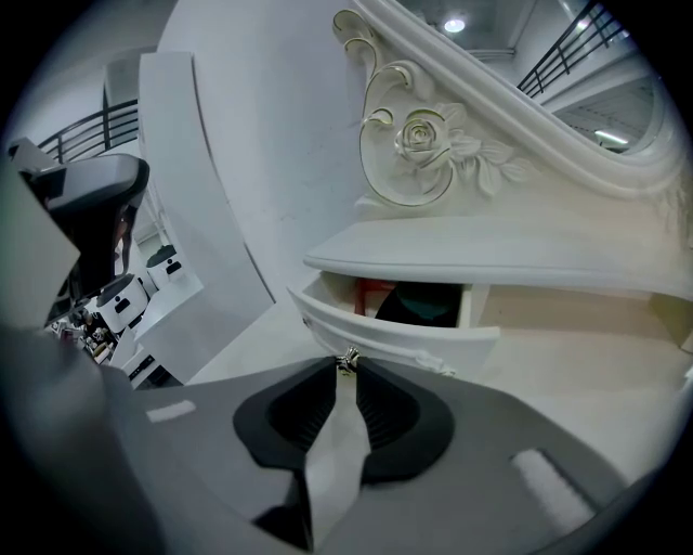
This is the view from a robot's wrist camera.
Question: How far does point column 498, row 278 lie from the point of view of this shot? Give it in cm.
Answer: The depth of point column 498, row 278 is 8 centimeters.

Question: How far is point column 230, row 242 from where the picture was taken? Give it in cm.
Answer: The distance from the camera to point column 230, row 242 is 61 centimeters.

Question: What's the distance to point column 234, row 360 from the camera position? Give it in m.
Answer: The estimated depth of point column 234, row 360 from the camera is 0.19 meters.

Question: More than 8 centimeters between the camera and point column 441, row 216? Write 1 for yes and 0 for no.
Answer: 1

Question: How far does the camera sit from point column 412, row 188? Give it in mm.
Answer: Point column 412, row 188 has a depth from the camera of 184 millimeters.

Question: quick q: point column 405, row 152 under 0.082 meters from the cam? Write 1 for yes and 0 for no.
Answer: 0

